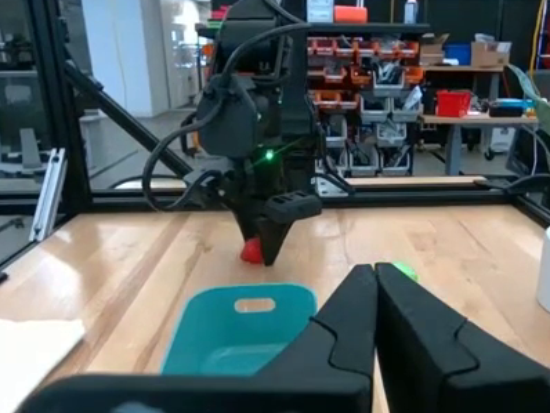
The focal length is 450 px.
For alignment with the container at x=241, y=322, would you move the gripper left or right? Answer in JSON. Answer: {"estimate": "left"}
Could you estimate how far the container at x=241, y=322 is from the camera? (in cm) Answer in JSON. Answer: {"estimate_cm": 37.9}
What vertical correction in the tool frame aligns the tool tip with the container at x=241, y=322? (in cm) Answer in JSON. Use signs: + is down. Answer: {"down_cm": 17.1}
